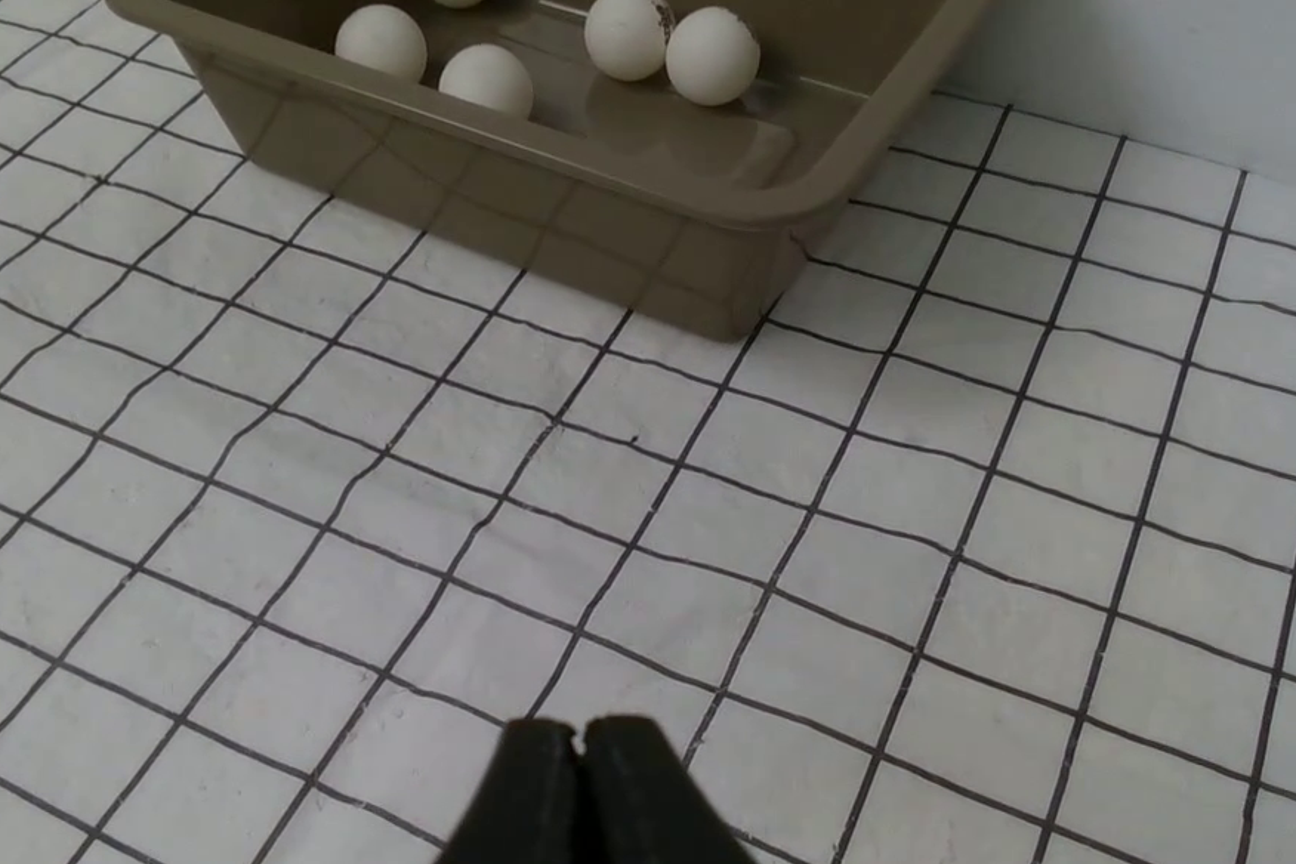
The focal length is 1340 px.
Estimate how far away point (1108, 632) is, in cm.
41.7
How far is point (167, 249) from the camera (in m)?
0.563
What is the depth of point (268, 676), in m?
0.425
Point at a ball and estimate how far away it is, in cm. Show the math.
Position in the image: (632, 19)
Edge pixels: (587, 20), (668, 42)
Size in the image = √((668 - 587)² + (42 - 20)²) = 84 px
True size ≈ 3.8 cm
Distance from the camera = focal length · true size / size in the image = 1340 · 3.8 / 84 = 60.6 cm
